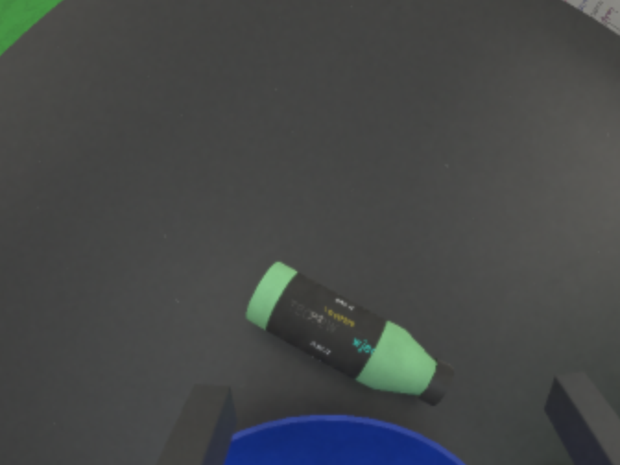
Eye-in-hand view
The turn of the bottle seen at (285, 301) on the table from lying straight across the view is 30 degrees.
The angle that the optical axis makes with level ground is 66 degrees.
